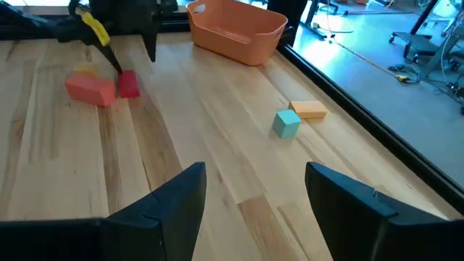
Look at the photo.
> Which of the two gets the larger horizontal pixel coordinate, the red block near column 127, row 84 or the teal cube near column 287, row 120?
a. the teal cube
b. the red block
a.
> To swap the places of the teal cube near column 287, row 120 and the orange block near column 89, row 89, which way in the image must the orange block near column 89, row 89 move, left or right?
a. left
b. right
b.
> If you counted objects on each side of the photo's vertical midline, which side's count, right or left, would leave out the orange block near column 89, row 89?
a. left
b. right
b.
